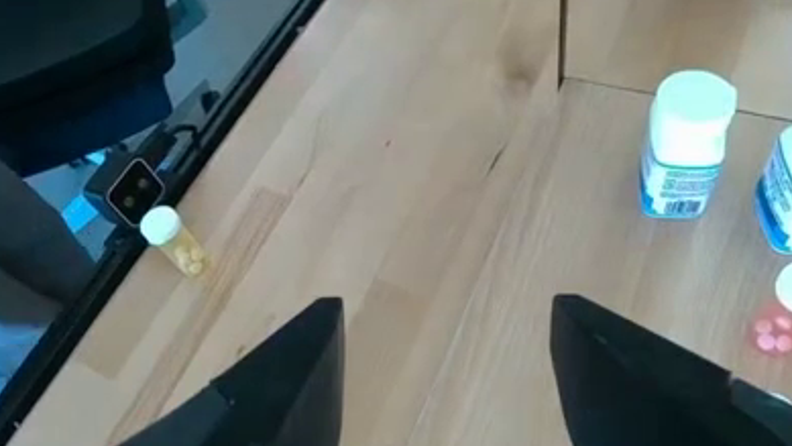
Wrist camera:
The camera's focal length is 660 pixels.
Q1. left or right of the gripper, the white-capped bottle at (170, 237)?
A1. Left

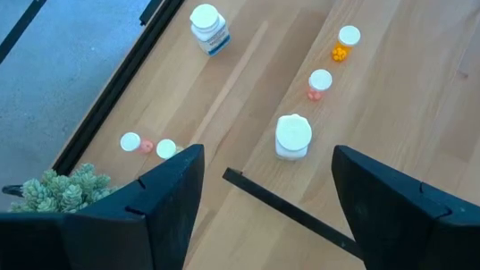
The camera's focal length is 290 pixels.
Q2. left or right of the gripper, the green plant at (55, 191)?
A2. Left

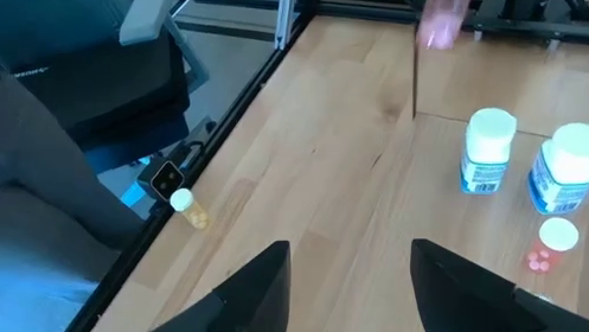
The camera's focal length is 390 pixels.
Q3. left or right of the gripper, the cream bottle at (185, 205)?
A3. Left

